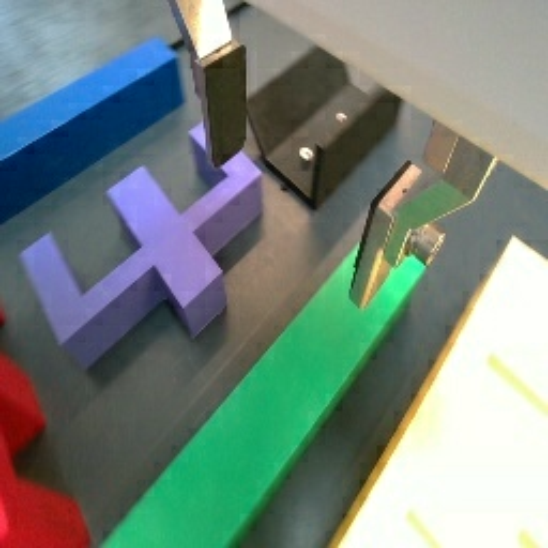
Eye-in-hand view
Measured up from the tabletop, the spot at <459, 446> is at five centimetres.
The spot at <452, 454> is five centimetres above the tabletop.
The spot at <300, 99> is two centimetres above the tabletop.
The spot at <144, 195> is three centimetres above the tabletop.
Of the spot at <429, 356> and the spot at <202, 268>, the spot at <429, 356> is lower.
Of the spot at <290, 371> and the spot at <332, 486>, the spot at <332, 486> is lower.
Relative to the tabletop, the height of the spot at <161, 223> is three centimetres.
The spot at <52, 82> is two centimetres above the tabletop.
